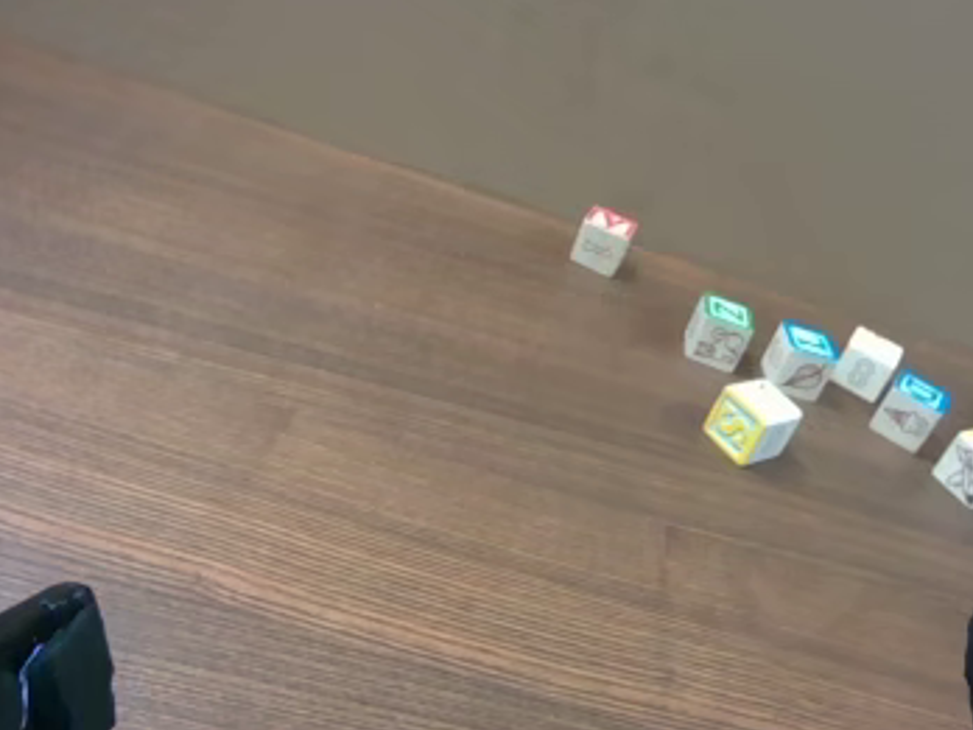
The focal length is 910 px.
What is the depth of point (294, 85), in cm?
58.9
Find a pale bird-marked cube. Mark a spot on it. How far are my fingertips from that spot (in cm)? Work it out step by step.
Where the fingertips would meet: at (549, 631), depth ≈ 9.5 cm
Pale bird-marked cube: at (756, 418), depth ≈ 43.4 cm
Forward = object depth - fingertip depth = 43.4 - 9.5 = 33.9 cm
Right of the fingertips ≈ 9.5 cm
Down from the fingertips ≈ 1.8 cm
Total distance = √(forward² + right² + down²) = √(33.9² + 9.5² + 1.8²) = 35.3 cm
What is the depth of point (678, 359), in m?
0.510
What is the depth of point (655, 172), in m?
0.608
